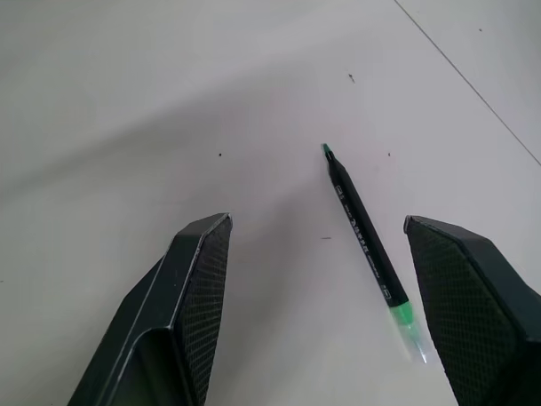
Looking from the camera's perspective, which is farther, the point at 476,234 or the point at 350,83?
the point at 350,83

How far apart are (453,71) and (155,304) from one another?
0.30 meters

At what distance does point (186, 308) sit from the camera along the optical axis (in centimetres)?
6.2

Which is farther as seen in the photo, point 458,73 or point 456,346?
point 458,73

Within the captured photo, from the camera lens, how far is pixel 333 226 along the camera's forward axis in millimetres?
207

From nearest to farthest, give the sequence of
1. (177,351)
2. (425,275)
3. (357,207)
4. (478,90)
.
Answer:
(177,351) < (425,275) < (357,207) < (478,90)

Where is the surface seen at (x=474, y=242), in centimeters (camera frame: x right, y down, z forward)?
(4.3, 0.8, 7.4)

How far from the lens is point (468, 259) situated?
2.73 inches

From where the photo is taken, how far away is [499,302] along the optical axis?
0.06 meters

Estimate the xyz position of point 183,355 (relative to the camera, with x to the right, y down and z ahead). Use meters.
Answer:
(-0.015, 0.027, 0.061)

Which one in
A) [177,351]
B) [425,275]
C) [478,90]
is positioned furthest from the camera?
[478,90]

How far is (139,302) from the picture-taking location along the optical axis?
61 millimetres

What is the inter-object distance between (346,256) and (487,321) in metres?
0.14

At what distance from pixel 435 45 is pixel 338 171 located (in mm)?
166

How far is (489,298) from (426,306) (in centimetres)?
2.9

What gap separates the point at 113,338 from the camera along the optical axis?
0.06 meters

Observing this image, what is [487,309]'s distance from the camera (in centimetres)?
6.3

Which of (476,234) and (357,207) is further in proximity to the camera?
(357,207)

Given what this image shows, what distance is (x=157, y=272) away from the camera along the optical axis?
6.6 cm

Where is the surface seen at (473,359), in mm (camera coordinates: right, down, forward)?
(39, 30, 67)

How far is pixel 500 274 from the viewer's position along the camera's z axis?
6.6cm

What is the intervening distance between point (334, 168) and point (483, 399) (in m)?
0.15
